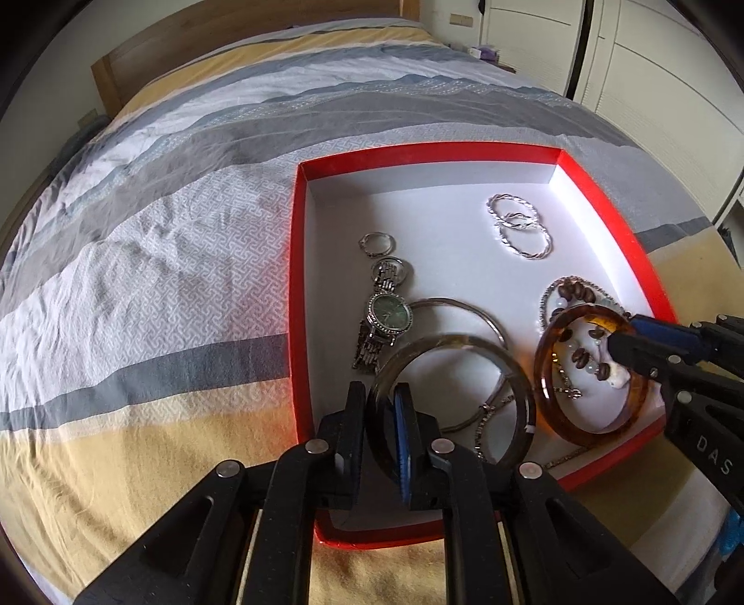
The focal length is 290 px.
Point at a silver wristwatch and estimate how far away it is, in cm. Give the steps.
Location: (388, 316)
Edge pixels: (365, 311), (411, 321)
Apparent span = sqrt((411 - 365)^2 + (321 - 311)^2) = 47 px
Physical span ≈ 2.2 cm
Distance = focal length * physical span / apparent span = 290 * 2.2 / 47 = 13.6 cm
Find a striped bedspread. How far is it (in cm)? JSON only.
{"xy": [143, 278], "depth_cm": 15.7}
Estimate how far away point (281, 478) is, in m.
0.062
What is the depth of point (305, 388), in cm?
10.3
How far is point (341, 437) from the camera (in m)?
0.082
